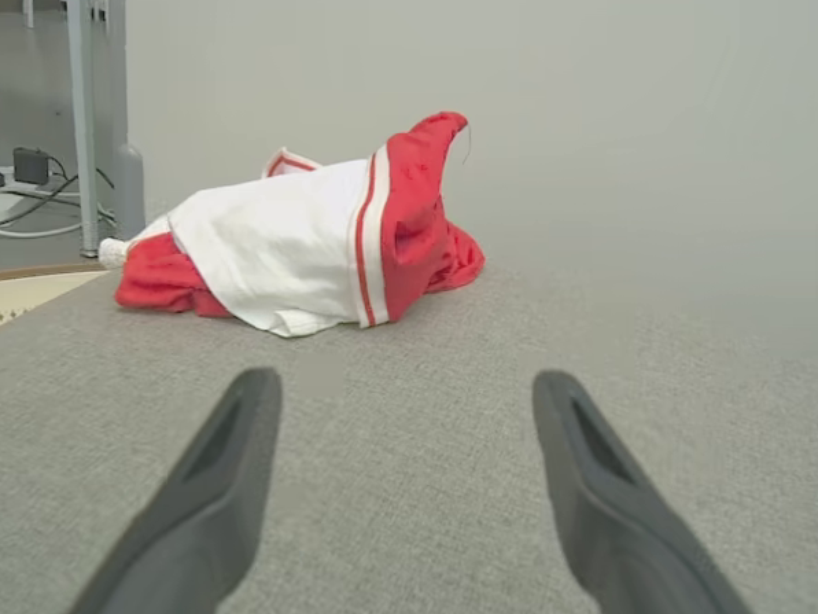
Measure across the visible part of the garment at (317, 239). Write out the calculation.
Physical size ≈ 17.6 cm
Edge pixels: (120, 286), (443, 210)
Size in the image = sqrt((443 - 120)^2 + (286 - 210)^2) = 332 px
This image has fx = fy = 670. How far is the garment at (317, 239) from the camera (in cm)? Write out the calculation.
Distance = focal length * physical size / size in the image = 670 * 17.6 / 332 = 35.5 cm
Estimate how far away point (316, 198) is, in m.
0.359
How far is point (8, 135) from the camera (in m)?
1.725
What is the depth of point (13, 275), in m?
0.773
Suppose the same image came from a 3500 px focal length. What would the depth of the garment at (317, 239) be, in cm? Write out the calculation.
Distance = focal length * physical size / size in the image = 3500 * 17.6 / 332 = 185.5 cm
